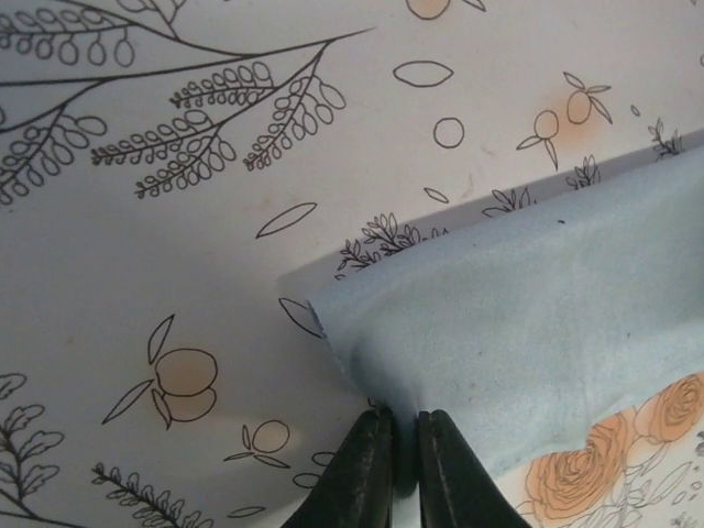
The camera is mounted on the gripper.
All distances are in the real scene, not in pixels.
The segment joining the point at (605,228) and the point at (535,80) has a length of 37 mm.
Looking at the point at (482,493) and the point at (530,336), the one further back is the point at (530,336).
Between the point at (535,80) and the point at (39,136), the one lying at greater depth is the point at (535,80).
